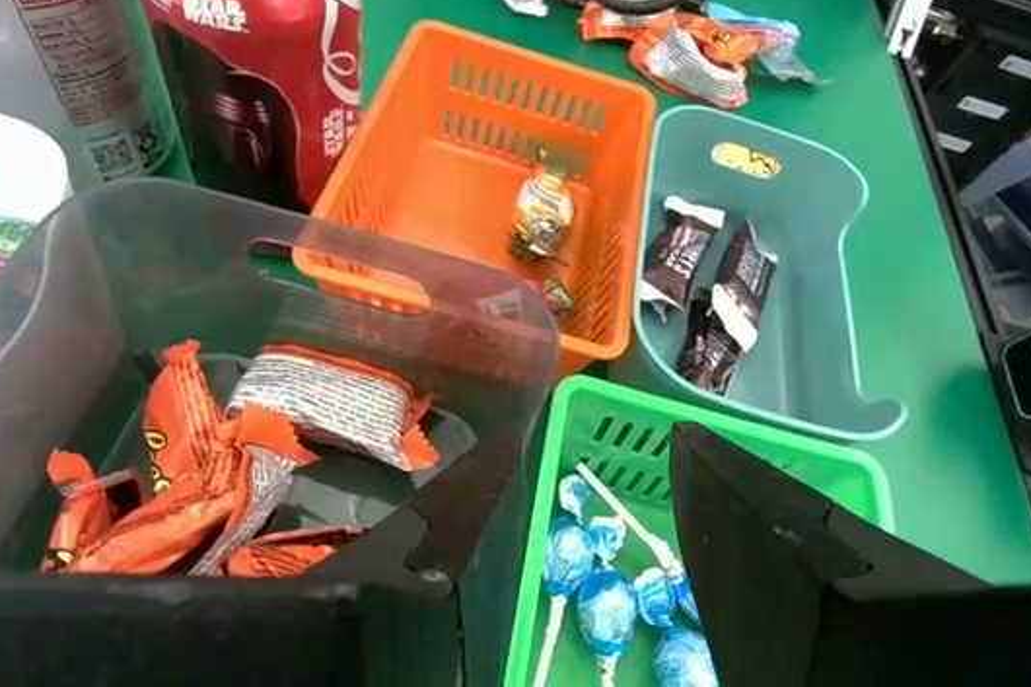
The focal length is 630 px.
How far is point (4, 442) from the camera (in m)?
0.165
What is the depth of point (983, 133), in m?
0.631
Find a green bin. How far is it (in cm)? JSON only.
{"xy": [609, 431], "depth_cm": 21.0}
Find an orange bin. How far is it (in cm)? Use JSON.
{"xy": [479, 102], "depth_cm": 30.4}
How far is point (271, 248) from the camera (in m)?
0.200
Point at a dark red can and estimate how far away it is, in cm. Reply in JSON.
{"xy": [259, 43], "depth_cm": 18.1}
